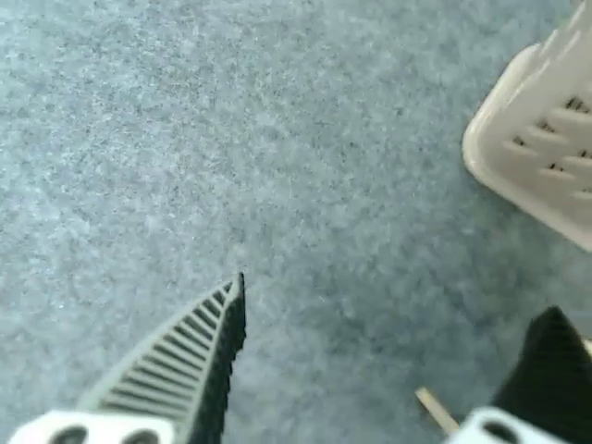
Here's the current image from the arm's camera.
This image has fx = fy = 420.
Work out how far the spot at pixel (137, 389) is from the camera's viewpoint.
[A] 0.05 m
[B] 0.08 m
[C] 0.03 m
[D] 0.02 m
B
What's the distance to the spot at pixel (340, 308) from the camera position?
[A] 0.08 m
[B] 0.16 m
B
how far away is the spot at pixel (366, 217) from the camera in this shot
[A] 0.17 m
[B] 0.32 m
A
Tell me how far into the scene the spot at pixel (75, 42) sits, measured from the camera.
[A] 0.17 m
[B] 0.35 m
A
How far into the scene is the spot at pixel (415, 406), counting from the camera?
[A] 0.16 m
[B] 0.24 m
A
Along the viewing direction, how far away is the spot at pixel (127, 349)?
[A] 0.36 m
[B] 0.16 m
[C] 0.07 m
B
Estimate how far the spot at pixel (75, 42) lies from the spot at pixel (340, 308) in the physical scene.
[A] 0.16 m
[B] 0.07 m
A
